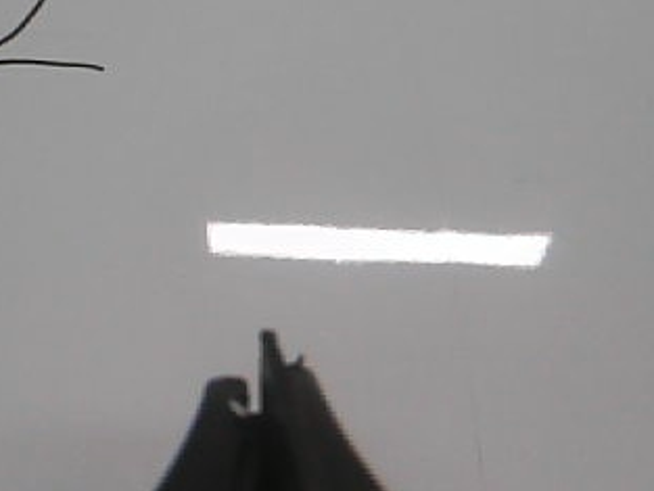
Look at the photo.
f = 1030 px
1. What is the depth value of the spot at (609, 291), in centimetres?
Around 37.6 cm.
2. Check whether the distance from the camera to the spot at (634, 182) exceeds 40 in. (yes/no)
no
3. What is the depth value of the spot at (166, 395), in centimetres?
Approximately 36.9 cm.
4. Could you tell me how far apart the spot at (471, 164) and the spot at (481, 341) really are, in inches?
approx 2.5 in
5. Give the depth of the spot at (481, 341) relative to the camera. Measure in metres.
Looks like 0.374 m.
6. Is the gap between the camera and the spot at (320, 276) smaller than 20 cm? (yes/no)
no
